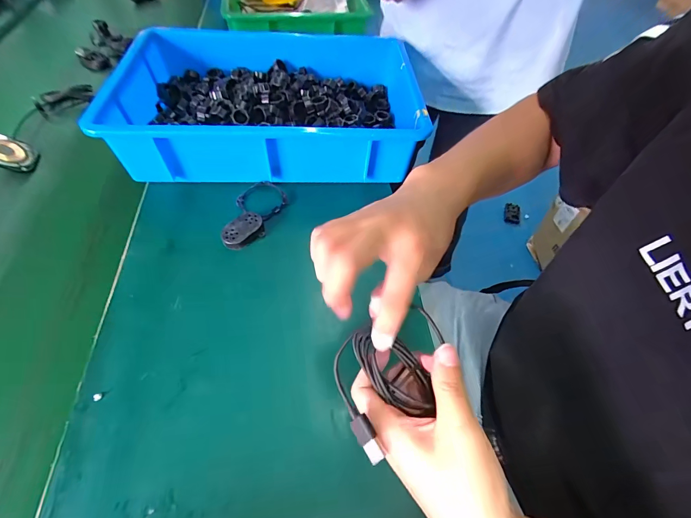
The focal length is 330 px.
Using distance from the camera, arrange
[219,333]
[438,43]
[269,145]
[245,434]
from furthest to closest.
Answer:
[438,43], [269,145], [219,333], [245,434]

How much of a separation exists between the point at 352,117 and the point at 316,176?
11.9cm

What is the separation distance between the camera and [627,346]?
26.4 centimetres

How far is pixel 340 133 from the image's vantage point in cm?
38.8

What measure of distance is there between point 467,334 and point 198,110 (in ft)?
1.60

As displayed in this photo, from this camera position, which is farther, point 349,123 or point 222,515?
point 349,123

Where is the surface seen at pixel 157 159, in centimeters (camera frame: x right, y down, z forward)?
(-23.6, -12.5, 40.9)

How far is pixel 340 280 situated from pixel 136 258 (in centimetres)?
29.6

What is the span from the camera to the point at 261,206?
0.44m

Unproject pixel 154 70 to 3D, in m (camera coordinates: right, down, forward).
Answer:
(-0.309, -0.305, 0.525)

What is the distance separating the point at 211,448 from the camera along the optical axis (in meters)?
0.28

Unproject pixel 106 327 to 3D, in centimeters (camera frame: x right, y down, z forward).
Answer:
(-24.1, 6.9, 32.8)

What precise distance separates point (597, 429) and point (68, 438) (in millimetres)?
459

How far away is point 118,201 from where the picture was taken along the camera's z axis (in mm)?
448

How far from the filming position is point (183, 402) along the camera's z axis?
0.973 ft

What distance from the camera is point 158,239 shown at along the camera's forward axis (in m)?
0.40

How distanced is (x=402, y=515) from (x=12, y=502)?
33.4 centimetres

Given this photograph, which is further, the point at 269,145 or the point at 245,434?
the point at 269,145

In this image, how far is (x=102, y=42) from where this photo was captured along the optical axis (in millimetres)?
659

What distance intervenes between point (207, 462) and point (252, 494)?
0.05m

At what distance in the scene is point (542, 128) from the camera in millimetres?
326

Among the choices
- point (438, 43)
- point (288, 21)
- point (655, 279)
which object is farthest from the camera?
point (288, 21)

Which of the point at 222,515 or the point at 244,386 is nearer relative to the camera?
the point at 222,515
